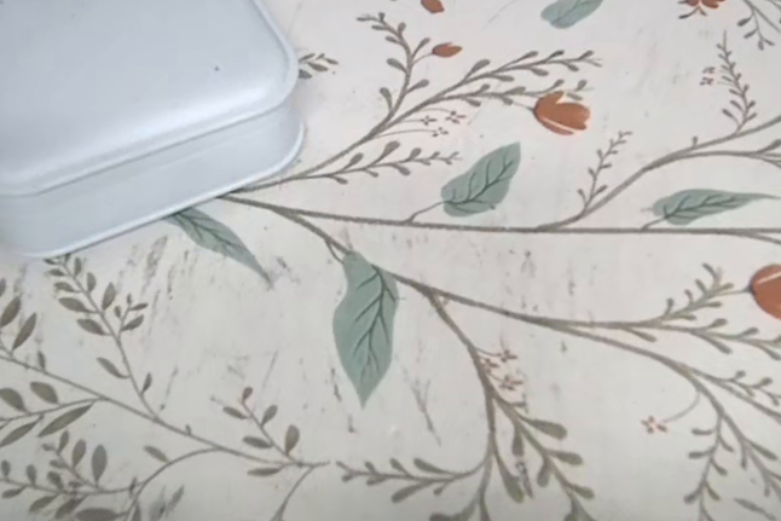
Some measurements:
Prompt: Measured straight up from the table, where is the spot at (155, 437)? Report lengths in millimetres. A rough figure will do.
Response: 0 millimeters

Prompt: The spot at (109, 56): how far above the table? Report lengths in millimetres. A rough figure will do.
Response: 30 millimeters

